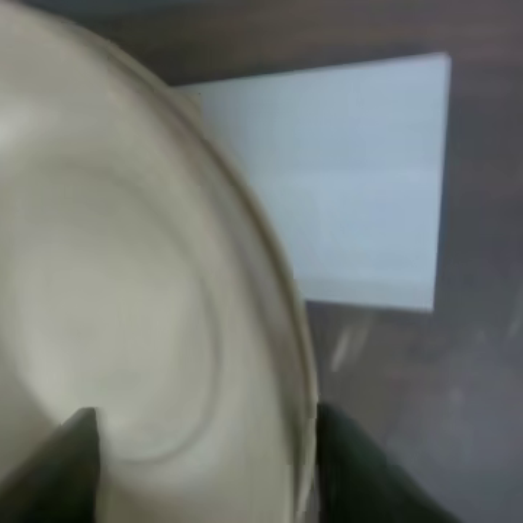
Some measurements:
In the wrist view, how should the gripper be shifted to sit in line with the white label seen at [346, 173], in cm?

right by 4.6; up by 3.5

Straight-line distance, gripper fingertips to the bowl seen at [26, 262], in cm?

11.3

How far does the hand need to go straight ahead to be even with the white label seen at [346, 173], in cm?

7.3

